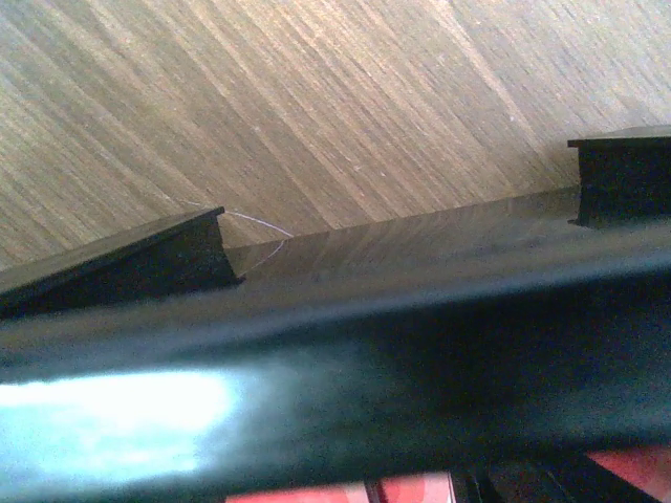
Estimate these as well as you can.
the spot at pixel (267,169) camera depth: 9 centimeters.
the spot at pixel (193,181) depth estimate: 9 centimeters.
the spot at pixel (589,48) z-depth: 8 centimeters.
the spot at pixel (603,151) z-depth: 8 centimeters.
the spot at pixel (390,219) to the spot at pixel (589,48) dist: 5 centimeters.
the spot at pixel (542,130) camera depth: 9 centimeters.
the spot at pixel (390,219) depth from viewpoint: 9 centimeters.
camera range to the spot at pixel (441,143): 9 centimeters.
